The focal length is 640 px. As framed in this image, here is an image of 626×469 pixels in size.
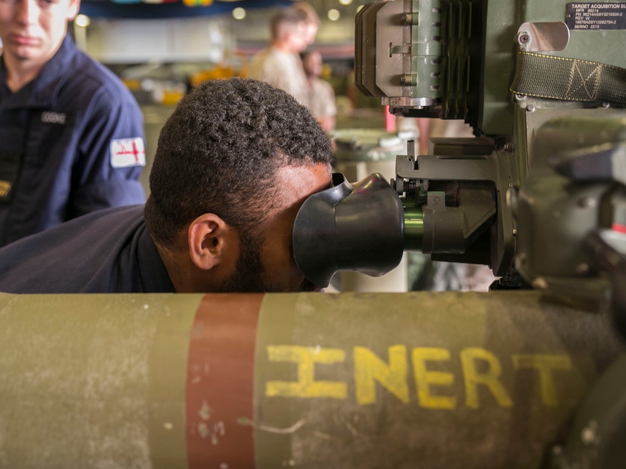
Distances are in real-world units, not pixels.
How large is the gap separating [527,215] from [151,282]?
65cm

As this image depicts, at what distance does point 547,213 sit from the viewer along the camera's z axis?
1.99ft

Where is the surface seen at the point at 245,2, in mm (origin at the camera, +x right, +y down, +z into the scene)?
(-954, -3260, 8966)

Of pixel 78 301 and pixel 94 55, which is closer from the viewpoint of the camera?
pixel 78 301

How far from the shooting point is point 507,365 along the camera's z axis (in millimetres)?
647

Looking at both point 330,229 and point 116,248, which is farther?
point 116,248

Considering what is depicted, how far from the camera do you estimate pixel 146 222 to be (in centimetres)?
110

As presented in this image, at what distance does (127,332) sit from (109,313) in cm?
4

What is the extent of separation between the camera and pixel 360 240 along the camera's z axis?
2.94 feet

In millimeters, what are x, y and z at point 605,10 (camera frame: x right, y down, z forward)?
(432, -331, 956)

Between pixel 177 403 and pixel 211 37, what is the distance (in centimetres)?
962

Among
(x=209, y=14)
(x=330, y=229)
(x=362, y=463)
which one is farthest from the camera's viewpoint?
(x=209, y=14)

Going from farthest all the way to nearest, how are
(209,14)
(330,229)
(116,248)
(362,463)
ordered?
(209,14)
(116,248)
(330,229)
(362,463)

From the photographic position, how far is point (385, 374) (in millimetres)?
650

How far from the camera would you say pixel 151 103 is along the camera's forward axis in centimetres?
571

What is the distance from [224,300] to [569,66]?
24.7 inches

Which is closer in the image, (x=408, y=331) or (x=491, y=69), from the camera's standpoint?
(x=408, y=331)

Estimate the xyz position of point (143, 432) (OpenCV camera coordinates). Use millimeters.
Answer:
(-176, 205, 660)

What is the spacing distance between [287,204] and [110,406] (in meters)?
0.42

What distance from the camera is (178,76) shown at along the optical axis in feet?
25.6

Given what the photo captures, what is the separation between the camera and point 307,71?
541cm

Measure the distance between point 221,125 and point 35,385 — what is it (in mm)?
482

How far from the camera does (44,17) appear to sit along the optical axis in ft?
5.33
